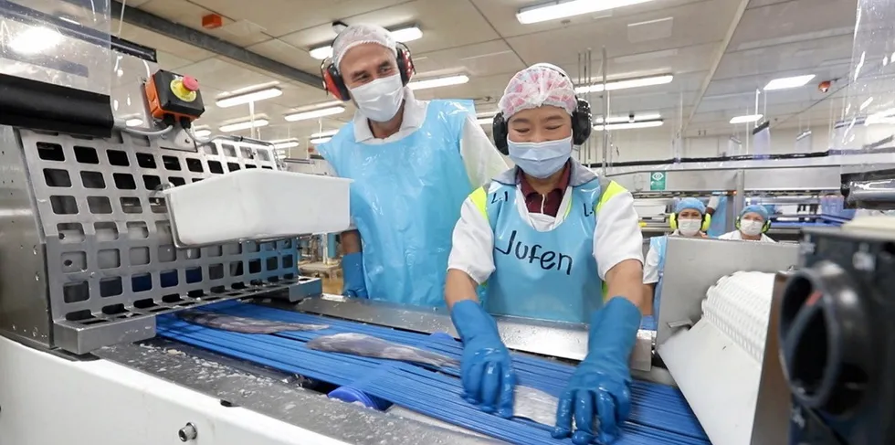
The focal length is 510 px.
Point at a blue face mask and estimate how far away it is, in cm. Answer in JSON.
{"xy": [541, 156], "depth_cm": 118.2}
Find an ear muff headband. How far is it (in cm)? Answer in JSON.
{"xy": [576, 122], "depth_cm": 121.9}
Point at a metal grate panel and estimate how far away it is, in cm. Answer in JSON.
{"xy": [138, 228], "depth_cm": 96.6}
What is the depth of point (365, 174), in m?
1.563
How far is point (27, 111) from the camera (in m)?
0.842
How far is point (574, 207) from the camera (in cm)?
118.9
